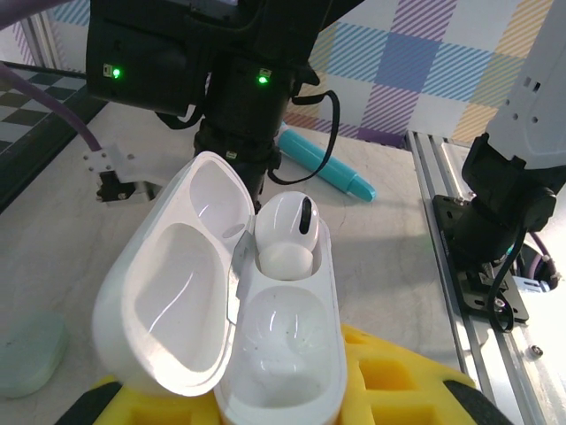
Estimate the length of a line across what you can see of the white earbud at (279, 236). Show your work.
Real size ≈ 1.4 cm
Edges: (256, 236), (317, 236)
Size in the image = 317 − 256 = 61 px
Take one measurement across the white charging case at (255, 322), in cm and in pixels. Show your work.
Real size ≈ 4.2 cm
Edges: (128, 243), (346, 380)
Size in the image = √((346 − 128)² + (380 − 243)²) = 257 px
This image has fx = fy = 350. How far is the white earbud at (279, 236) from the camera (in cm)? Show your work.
Distance = focal length × real size ÷ size in the image = 350 × 1.4 ÷ 61 = 8.0 cm
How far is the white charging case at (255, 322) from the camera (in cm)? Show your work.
Distance = focal length × real size ÷ size in the image = 350 × 4.2 ÷ 257 = 5.7 cm
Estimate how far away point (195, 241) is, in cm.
6.6
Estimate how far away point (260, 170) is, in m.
0.26
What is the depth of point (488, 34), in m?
0.56
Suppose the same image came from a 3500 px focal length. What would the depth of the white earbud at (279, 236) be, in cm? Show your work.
Distance = focal length × real size ÷ size in the image = 3500 × 1.4 ÷ 61 = 80.3 cm
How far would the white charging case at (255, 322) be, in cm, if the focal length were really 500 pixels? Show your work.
Distance = focal length × real size ÷ size in the image = 500 × 4.2 ÷ 257 = 8.2 cm
